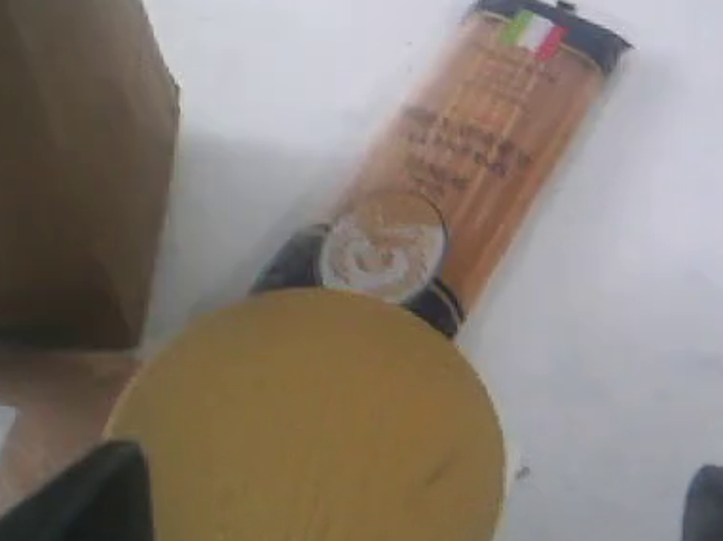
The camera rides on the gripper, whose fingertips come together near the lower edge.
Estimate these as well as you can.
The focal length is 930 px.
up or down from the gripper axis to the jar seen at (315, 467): down
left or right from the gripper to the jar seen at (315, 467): left
